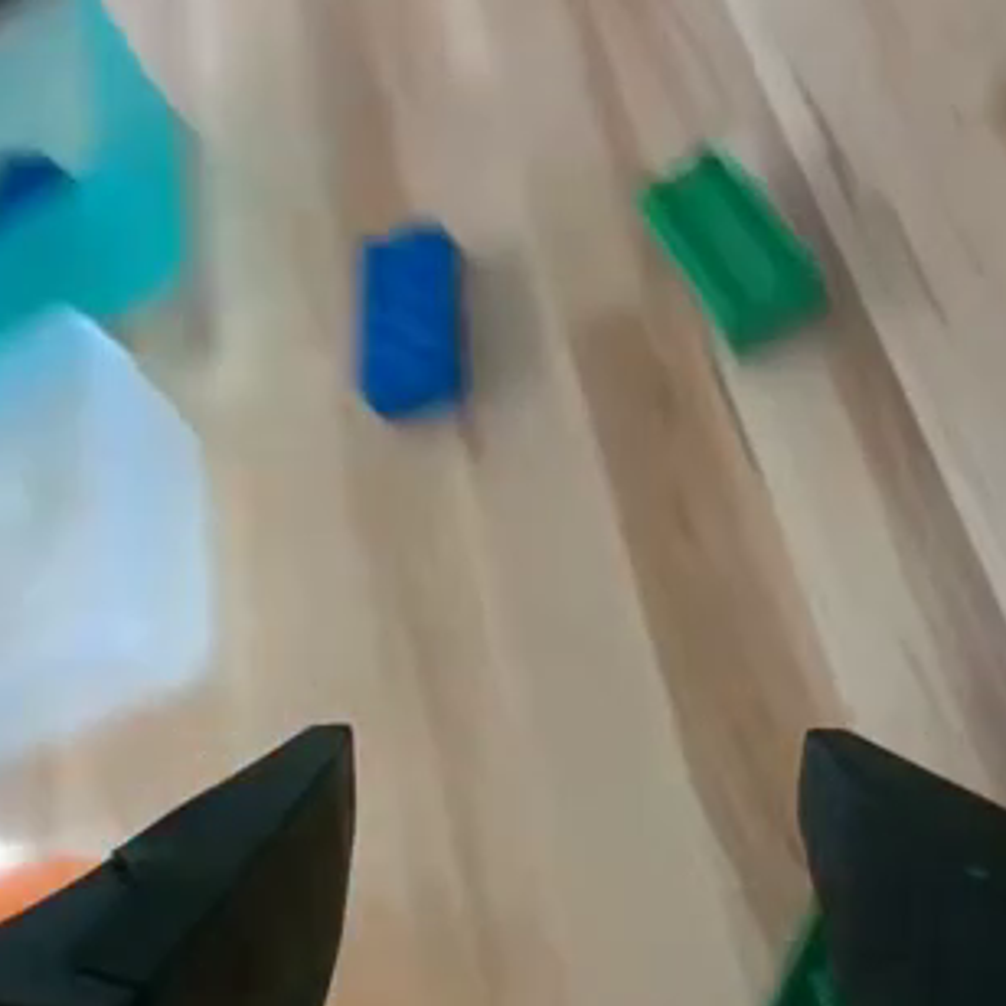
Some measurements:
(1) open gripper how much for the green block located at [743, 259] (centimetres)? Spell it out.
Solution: three centimetres
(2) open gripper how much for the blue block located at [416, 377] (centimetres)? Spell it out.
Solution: three centimetres
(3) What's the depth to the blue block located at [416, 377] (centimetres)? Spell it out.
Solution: thirty-four centimetres
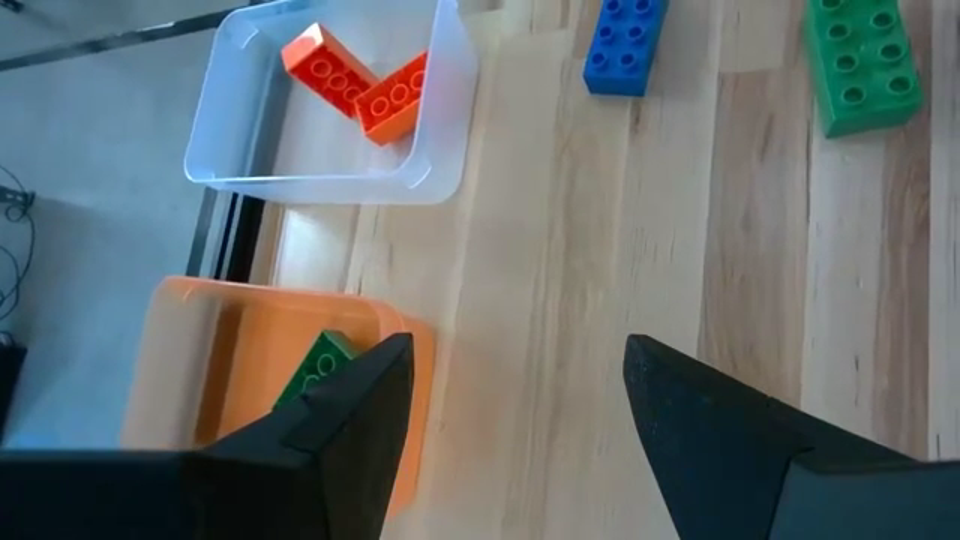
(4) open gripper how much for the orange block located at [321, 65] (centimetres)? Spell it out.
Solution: four centimetres
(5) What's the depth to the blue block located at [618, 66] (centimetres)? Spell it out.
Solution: twenty-six centimetres
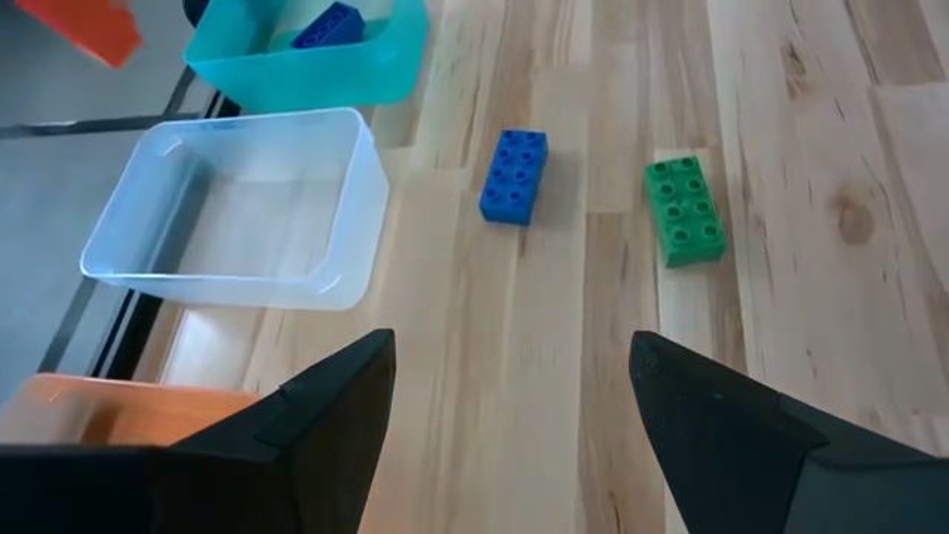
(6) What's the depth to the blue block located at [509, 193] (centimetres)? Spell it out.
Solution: thirty-one centimetres
